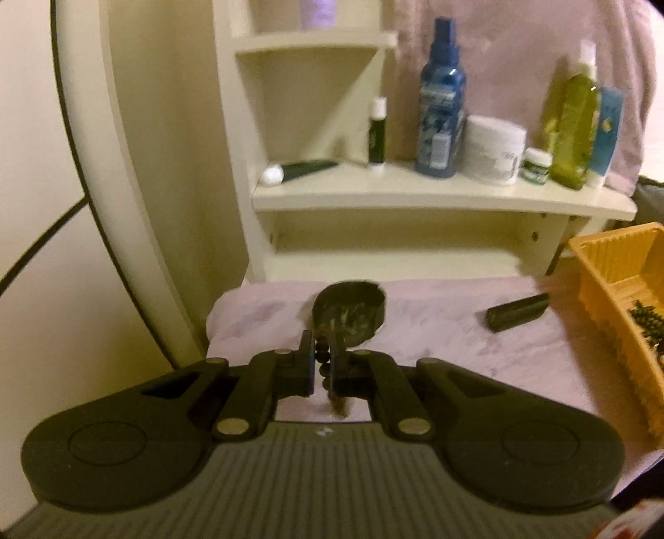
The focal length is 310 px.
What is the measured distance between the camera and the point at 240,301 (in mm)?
275

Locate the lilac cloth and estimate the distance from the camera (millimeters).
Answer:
(436, 336), 238 millimeters

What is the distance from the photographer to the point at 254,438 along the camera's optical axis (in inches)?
2.21

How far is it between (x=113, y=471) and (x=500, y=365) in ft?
0.824

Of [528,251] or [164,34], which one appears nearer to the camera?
[164,34]

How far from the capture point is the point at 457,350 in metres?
0.225

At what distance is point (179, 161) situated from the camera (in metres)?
0.318

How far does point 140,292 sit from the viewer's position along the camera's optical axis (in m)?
0.377

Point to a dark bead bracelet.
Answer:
(323, 358)

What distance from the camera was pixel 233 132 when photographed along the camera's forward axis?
0.211 m

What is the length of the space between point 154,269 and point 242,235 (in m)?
0.127

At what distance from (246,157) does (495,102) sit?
0.838ft

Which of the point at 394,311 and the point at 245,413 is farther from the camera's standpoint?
the point at 394,311

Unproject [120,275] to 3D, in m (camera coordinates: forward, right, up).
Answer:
(0.354, -0.279, -0.016)

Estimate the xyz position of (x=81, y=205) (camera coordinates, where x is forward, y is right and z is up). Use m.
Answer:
(0.269, -0.280, 0.066)

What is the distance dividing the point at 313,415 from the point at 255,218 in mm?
166

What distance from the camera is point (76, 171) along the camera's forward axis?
0.826ft

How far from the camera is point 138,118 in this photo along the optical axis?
0.895 ft

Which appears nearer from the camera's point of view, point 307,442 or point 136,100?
point 307,442
